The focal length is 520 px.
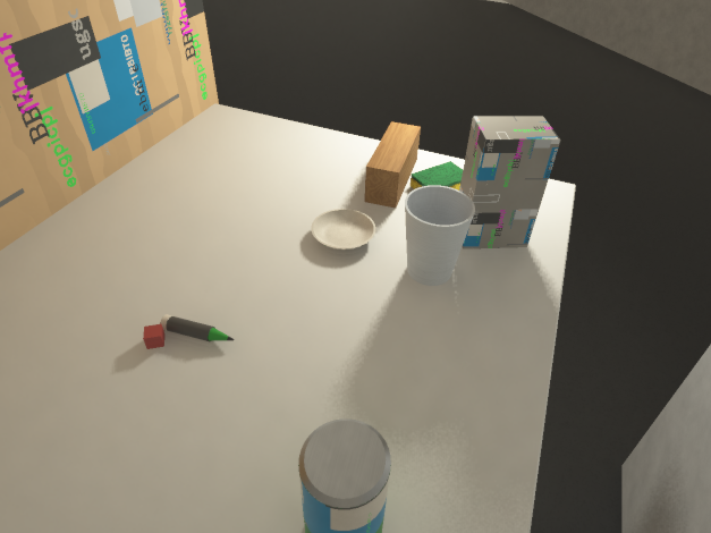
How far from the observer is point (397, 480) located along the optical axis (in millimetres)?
487

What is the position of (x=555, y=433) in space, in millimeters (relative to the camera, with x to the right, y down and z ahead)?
(529, 441, 1364)

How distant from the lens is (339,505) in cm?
35.2

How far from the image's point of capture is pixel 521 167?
2.116 feet

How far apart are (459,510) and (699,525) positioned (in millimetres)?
644

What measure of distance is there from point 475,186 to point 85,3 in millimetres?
590

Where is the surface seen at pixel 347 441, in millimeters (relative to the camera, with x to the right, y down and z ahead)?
(-5, 127, 382)

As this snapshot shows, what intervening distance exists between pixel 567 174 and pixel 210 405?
2178 millimetres

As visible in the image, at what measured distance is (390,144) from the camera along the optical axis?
82.0 cm

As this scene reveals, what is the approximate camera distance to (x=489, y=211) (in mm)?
690

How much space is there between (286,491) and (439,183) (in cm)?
51.4

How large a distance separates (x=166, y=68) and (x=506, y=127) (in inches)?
23.65

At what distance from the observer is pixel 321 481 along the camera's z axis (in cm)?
36.0

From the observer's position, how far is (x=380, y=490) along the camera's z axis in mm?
360

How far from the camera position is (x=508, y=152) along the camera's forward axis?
0.629 metres

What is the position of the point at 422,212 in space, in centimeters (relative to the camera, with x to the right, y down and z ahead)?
(8.8, -7.1, 67.4)

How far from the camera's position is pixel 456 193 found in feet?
2.134
